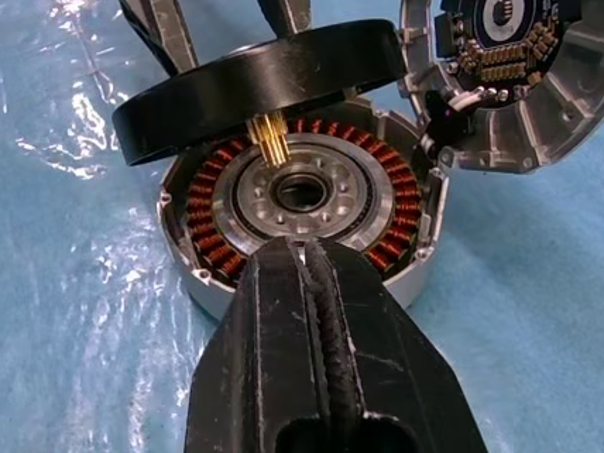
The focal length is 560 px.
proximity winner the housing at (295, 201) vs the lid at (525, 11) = The lid.
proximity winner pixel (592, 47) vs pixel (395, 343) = Pixel (395, 343).
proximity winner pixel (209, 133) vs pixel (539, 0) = Pixel (209, 133).
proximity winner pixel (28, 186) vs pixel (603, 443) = Pixel (603, 443).
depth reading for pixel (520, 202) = 21.8 cm.
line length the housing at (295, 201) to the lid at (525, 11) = 8.6 cm.
